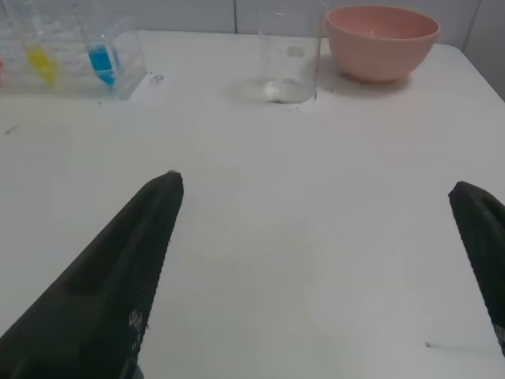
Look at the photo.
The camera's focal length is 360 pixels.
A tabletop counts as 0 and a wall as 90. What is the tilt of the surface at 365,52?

70 deg

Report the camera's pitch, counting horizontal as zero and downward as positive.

41 deg

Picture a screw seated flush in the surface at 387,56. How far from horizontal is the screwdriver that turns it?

18 deg

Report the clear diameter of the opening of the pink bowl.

0.139 m

